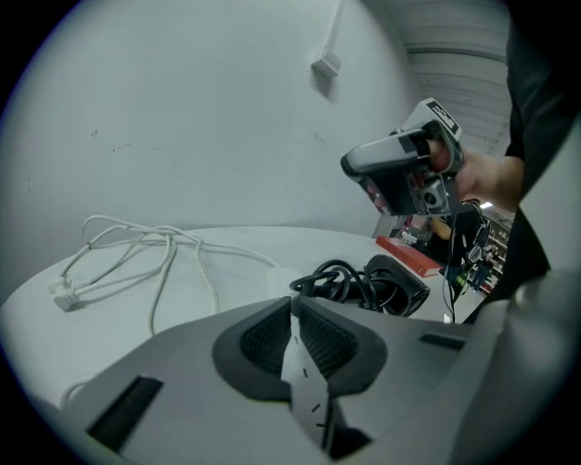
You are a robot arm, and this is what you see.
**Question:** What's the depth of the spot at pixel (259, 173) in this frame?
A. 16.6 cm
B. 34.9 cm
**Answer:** B

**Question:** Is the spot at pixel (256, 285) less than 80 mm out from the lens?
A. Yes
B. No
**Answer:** B

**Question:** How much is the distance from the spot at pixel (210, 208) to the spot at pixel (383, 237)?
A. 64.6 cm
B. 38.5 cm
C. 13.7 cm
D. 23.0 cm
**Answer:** A

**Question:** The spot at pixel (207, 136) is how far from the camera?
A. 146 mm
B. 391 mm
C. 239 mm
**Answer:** C

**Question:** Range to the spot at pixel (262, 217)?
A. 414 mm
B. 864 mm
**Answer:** A

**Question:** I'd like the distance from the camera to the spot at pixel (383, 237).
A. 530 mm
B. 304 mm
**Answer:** A

